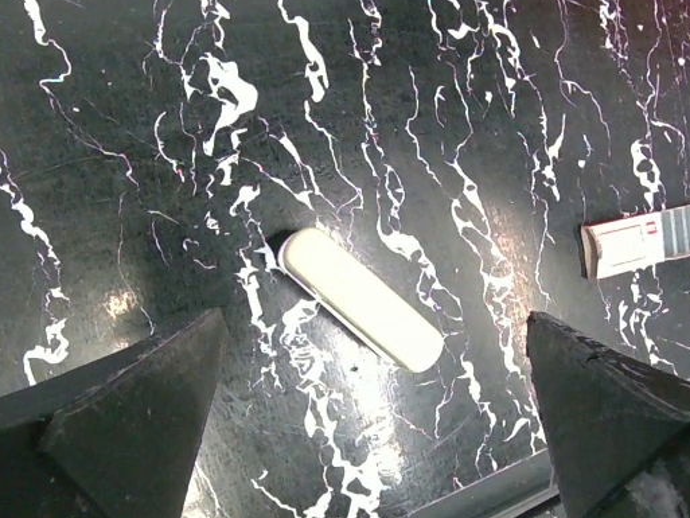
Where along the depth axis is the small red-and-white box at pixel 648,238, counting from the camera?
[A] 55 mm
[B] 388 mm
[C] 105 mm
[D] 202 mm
B
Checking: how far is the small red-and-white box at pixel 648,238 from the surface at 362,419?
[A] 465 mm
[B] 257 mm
B
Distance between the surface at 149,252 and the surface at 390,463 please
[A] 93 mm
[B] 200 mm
B
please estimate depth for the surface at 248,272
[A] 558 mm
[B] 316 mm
B
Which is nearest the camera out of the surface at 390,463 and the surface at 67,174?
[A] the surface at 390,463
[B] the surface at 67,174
B
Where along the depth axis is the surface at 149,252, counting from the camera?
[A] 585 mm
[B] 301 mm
B
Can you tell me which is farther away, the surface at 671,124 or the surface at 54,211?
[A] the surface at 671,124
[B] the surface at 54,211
A
